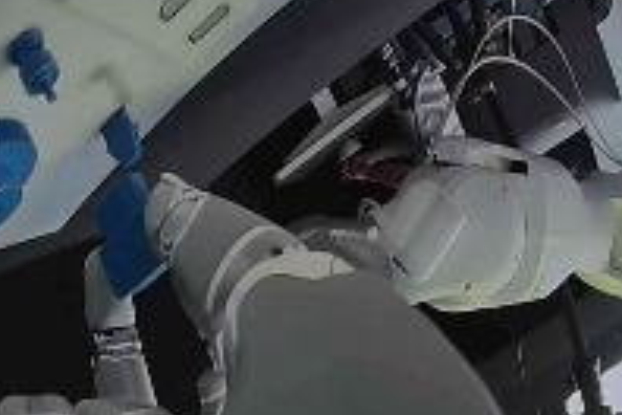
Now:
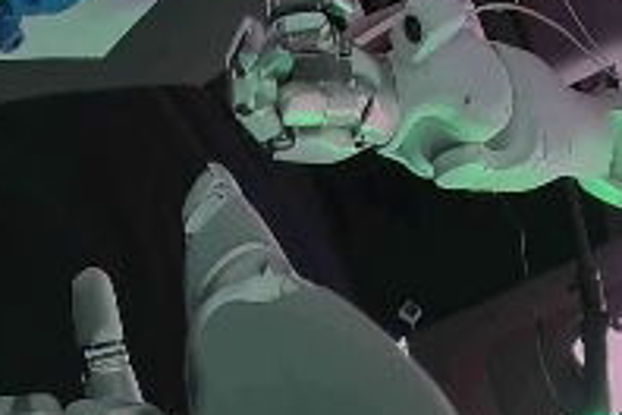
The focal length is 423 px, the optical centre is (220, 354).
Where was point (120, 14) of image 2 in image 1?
[70, 193]
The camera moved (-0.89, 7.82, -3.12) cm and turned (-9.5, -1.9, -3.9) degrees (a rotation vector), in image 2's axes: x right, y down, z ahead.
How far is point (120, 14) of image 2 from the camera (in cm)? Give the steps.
Same point in image 1: (70, 193)
Lens distortion: too large to triangulate
Estimated depth ≈ 30.0 cm
